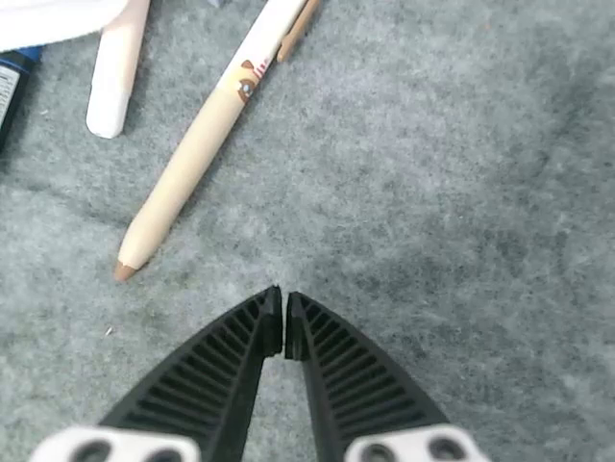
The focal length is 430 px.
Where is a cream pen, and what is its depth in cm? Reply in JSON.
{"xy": [207, 135], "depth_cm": 14.6}
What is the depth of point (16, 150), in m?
0.161
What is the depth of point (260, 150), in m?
0.150
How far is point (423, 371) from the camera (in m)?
0.141
